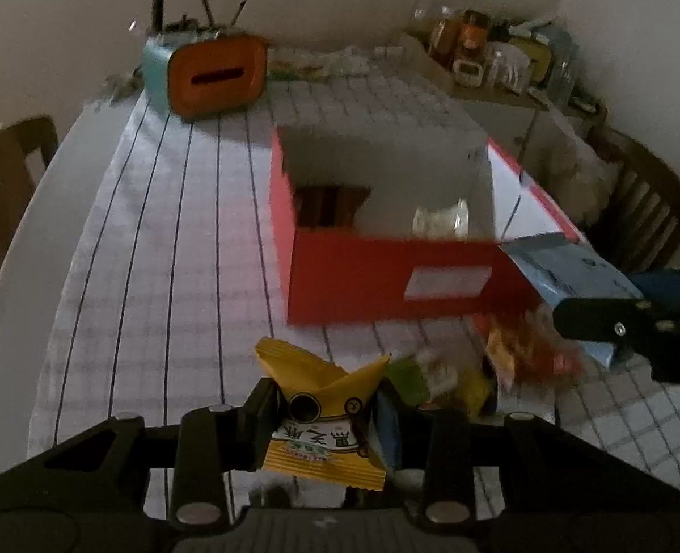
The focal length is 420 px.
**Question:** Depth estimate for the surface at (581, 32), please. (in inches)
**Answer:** approximately 41.1 in

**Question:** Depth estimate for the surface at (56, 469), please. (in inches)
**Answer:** approximately 2.4 in

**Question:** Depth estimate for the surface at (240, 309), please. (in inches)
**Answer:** approximately 15.5 in

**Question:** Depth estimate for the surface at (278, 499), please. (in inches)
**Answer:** approximately 10.3 in

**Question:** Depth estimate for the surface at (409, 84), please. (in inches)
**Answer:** approximately 36.3 in

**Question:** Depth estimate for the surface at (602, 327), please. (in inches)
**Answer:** approximately 5.8 in

